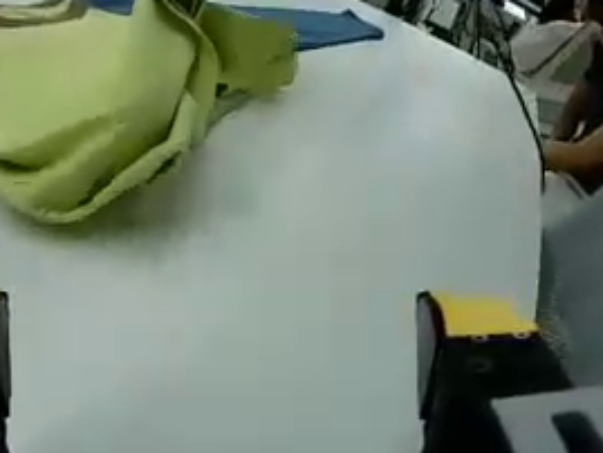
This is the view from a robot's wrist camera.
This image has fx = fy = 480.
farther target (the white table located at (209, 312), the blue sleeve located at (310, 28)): The blue sleeve.
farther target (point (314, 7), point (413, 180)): Point (314, 7).
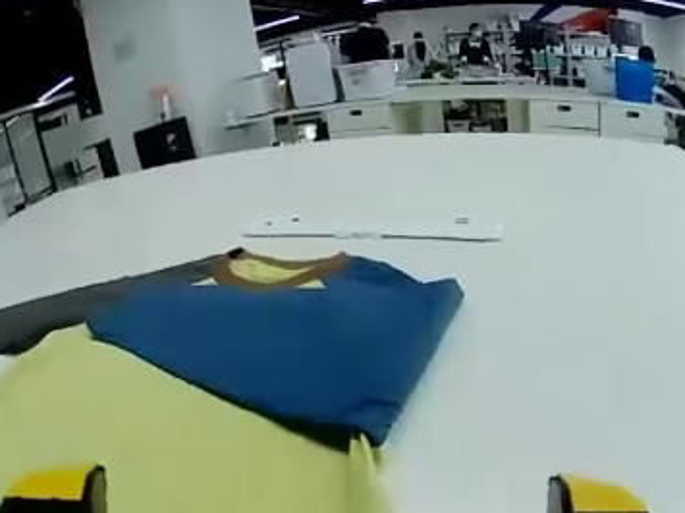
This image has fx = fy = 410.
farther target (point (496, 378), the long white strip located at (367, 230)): The long white strip located at (367, 230).
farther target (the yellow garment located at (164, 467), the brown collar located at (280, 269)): The brown collar.
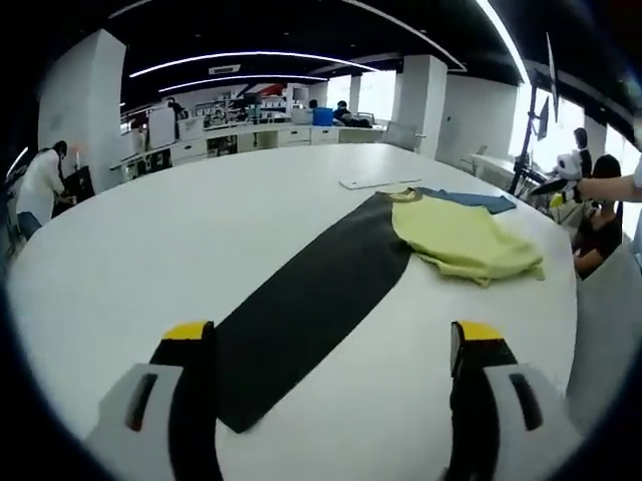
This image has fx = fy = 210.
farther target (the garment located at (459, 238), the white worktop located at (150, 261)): The garment.
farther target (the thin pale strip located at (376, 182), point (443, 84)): Point (443, 84).
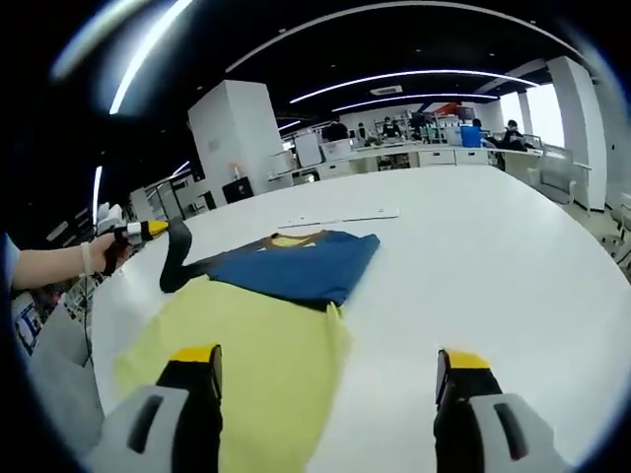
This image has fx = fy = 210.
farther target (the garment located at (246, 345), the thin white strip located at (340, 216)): The thin white strip.
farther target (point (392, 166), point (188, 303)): Point (392, 166).
